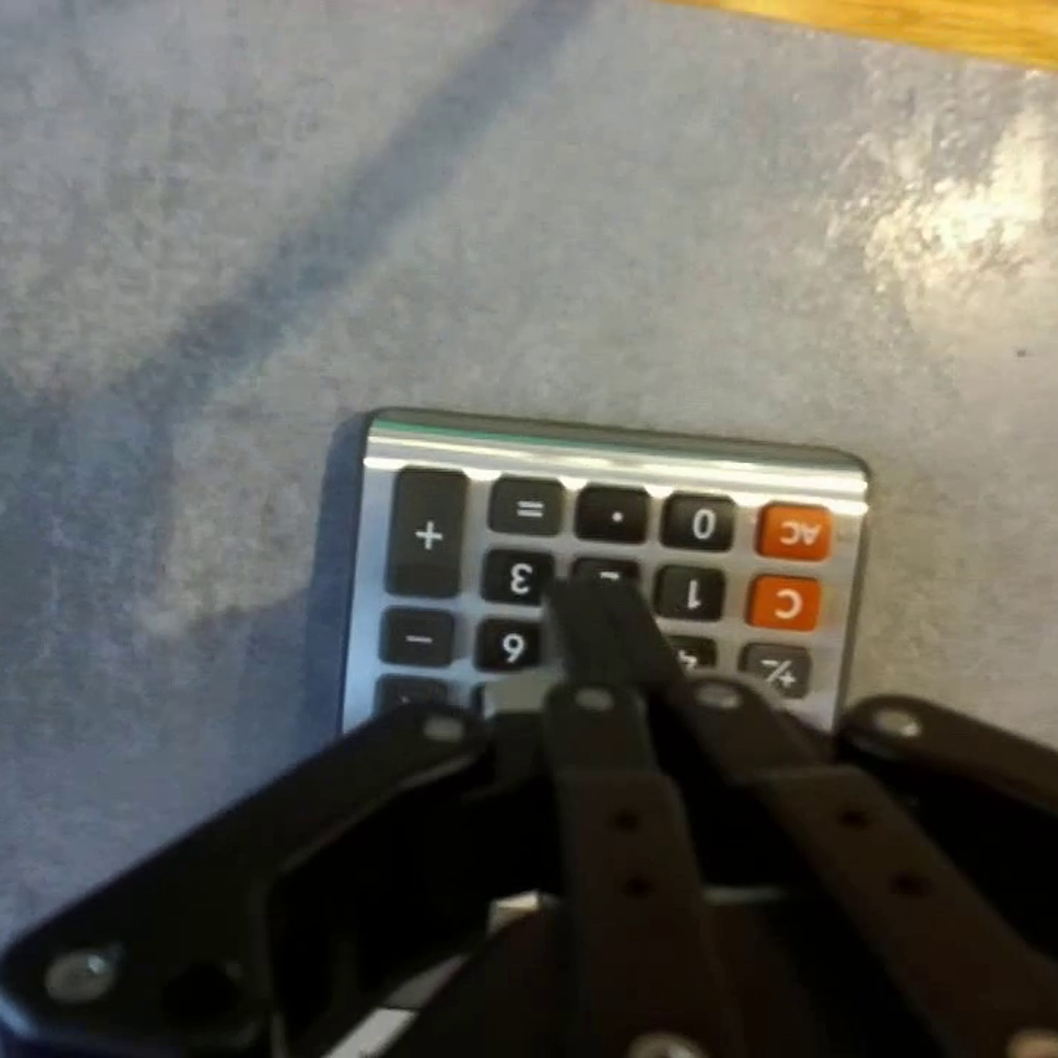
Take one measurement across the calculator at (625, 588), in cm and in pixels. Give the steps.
True span ≈ 10.1 cm
Endpoints: (353, 566), (853, 608)
Apparent span = √((853 - 353)² + (608 - 566)²) = 502 px
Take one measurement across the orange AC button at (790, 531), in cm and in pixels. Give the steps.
True span ≈ 1.4 cm
Endpoints: (760, 528), (831, 536)
Apparent span = √((831 - 760)² + (536 - 528)²) = 71 px
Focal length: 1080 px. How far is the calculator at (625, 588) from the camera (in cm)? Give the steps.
Distance from the camera = focal length · true span / apparent span = 1080 · 10.1 / 502 = 21.7 cm
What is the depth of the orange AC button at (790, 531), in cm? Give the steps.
Distance from the camera = focal length · true span / apparent span = 1080 · 1.4 / 71 = 21.3 cm
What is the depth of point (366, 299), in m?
0.217
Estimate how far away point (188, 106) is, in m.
0.210
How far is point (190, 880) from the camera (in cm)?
9.6
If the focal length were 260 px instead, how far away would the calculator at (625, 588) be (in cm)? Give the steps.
Distance from the camera = focal length · true span / apparent span = 260 · 10.1 / 502 = 5.2 cm
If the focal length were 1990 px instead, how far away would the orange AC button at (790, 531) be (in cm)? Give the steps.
Distance from the camera = focal length · true span / apparent span = 1990 · 1.4 / 71 = 39.2 cm
